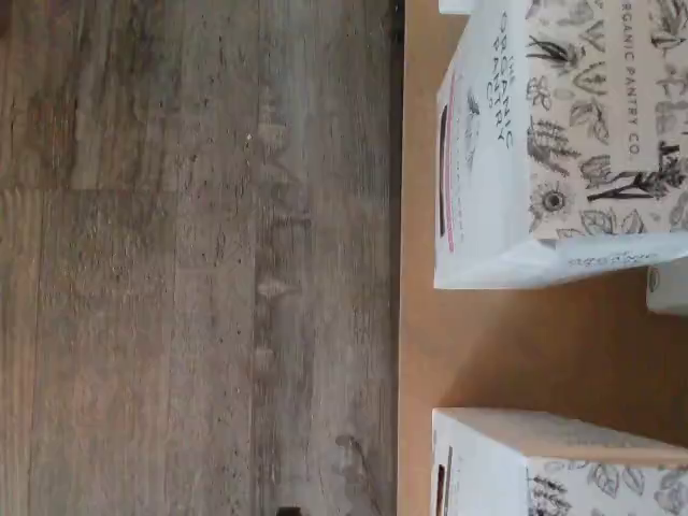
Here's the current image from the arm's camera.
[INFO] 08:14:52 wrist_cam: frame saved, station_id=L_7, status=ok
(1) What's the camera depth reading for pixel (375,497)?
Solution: 43.9 cm.
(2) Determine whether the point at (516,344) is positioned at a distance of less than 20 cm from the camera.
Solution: Nope.
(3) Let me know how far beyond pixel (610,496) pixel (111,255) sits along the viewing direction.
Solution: 26.3 cm.
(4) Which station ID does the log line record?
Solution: The log line records the station ID L_7.
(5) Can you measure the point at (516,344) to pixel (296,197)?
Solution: 18.4 cm.
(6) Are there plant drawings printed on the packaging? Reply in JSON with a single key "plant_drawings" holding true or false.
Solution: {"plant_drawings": true}
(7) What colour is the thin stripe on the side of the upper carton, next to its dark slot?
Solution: Pink
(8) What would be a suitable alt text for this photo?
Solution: Printed cartons sit on a brown surface beside a wood-plank floor, seen from above.
